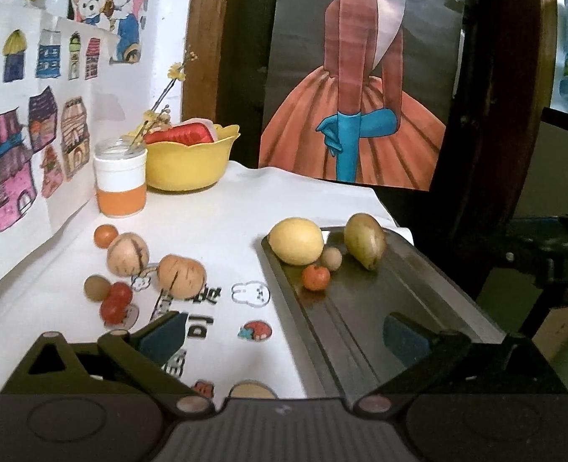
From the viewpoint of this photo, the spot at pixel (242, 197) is 53.6cm away.
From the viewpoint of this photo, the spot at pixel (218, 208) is 48.4cm away.
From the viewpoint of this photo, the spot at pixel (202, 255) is 36.7cm away.
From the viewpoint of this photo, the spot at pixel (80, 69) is 30.6cm away.
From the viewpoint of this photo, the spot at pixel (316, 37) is 74.6cm away.
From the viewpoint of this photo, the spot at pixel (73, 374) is 6.0cm away.
